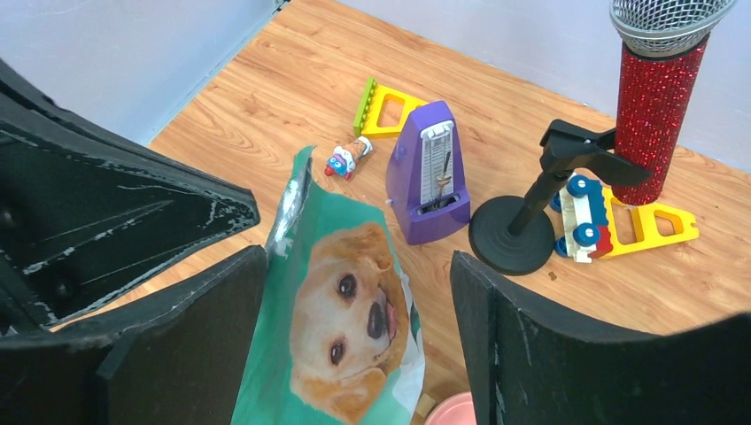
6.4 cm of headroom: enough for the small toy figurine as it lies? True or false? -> true
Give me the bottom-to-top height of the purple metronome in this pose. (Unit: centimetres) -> around 19.8 cm
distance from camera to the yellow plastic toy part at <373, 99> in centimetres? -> around 60.1 cm
